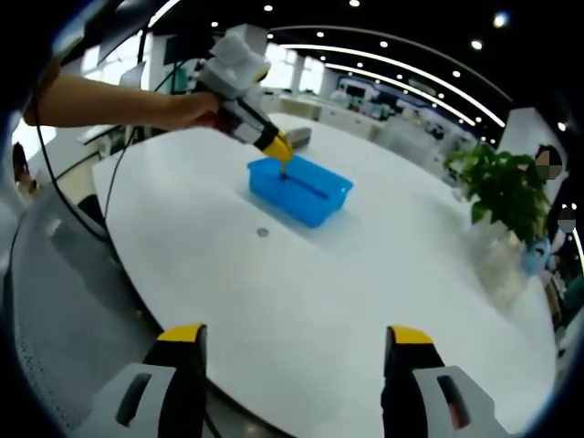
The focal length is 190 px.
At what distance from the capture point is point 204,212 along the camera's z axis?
293 millimetres

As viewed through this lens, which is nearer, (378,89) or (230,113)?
(230,113)

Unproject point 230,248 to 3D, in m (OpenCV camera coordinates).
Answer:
(-0.086, 0.023, 0.249)

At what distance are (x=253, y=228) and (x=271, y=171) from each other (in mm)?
163

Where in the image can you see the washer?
(263, 233)

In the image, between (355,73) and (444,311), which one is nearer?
(444,311)

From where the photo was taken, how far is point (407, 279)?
26.1 cm

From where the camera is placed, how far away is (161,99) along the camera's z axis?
160 millimetres

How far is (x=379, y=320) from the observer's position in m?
0.205

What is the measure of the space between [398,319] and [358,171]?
0.452 m

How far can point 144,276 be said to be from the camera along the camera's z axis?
0.187 m

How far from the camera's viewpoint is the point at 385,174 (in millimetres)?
580

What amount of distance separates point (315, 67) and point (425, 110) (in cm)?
319.2

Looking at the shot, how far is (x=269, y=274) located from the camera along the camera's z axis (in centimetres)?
23.1

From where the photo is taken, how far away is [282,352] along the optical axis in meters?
0.164

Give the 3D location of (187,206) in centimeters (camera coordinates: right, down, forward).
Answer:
(-18.4, -4.3, 29.6)

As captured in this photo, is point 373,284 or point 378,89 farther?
point 378,89

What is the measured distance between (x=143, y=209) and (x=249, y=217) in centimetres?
20.3
